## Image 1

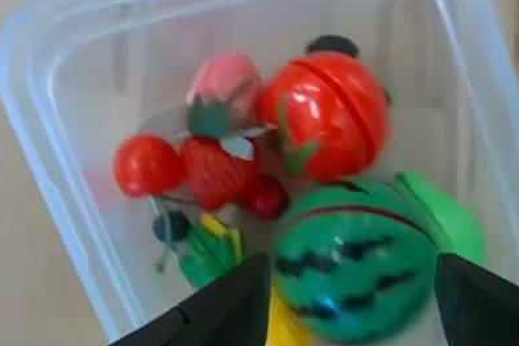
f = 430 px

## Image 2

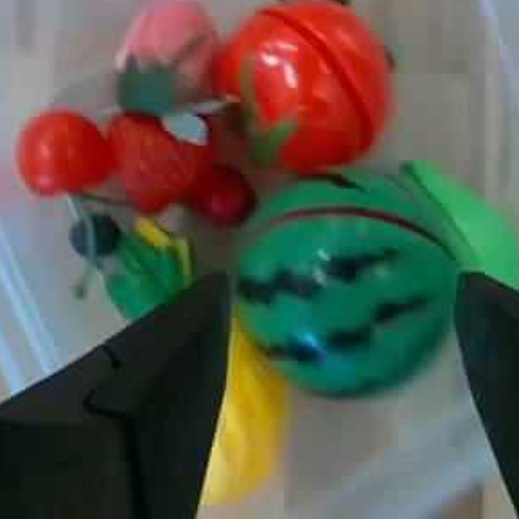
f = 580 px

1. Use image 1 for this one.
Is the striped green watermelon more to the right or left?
right
